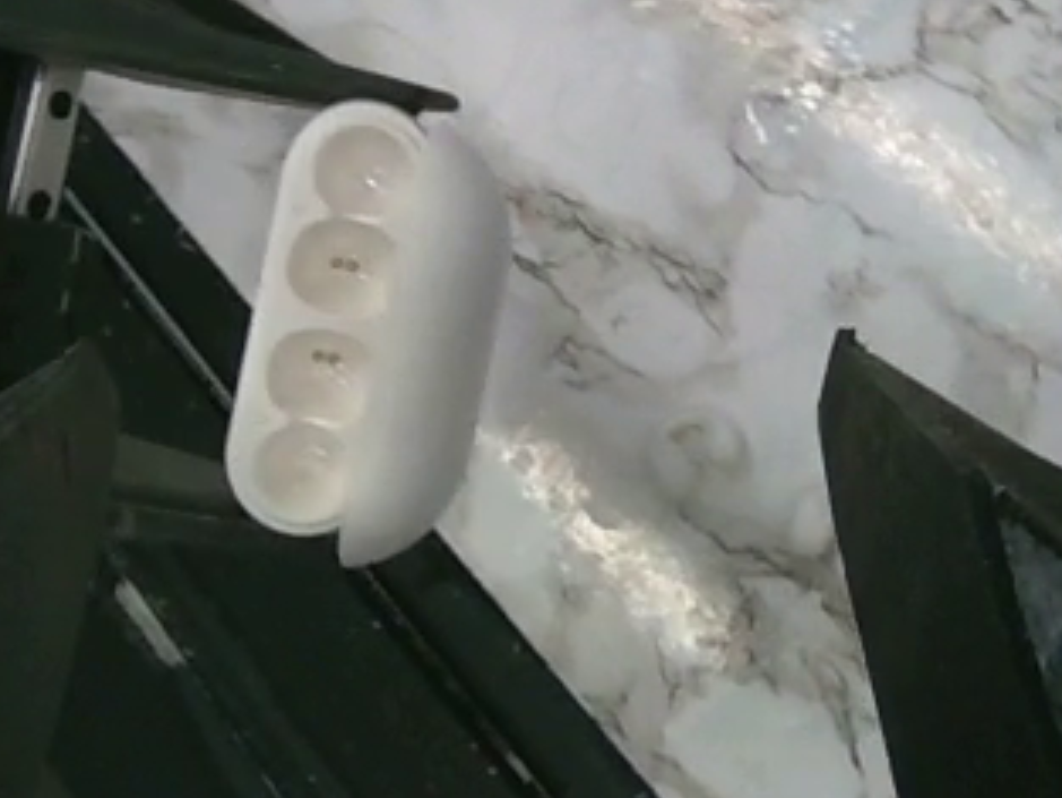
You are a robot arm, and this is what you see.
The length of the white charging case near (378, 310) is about 6.3 centimetres.
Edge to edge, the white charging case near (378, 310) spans 3.8 centimetres.
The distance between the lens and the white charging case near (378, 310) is 20.1 centimetres.
